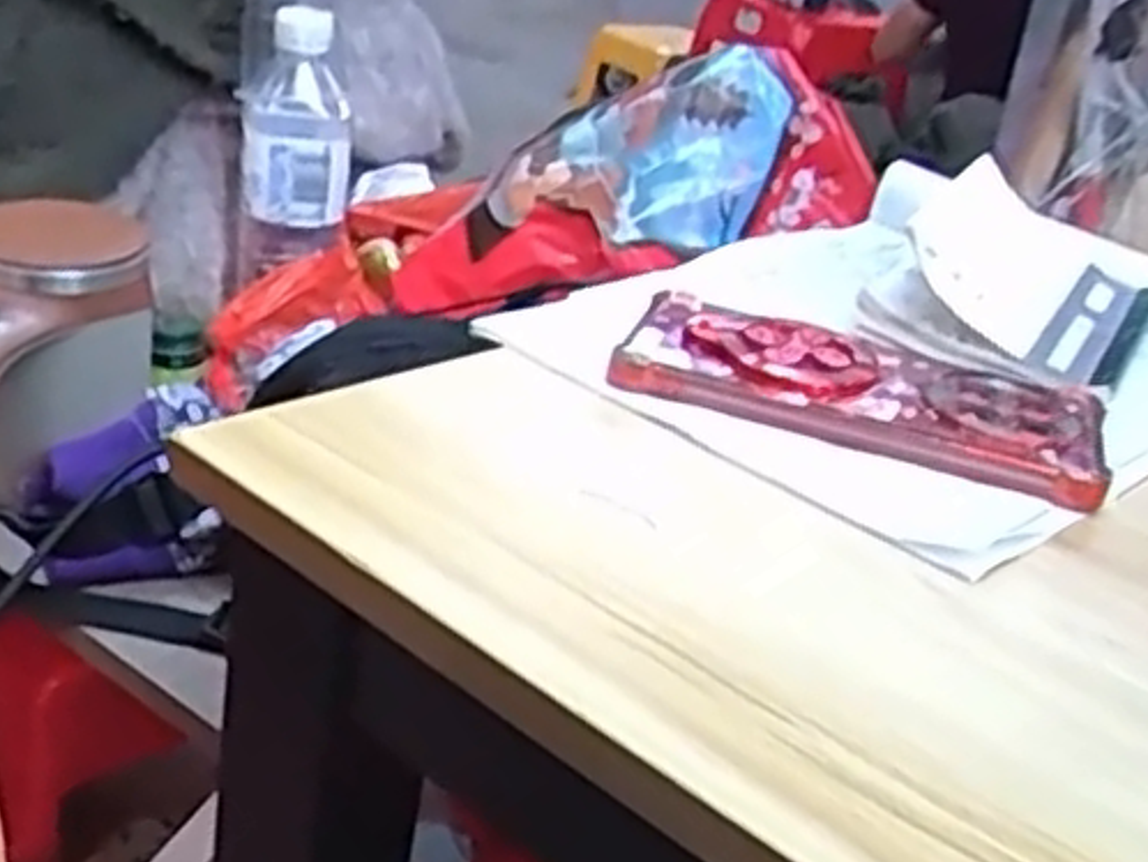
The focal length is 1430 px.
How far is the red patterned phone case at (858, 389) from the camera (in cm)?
50.7
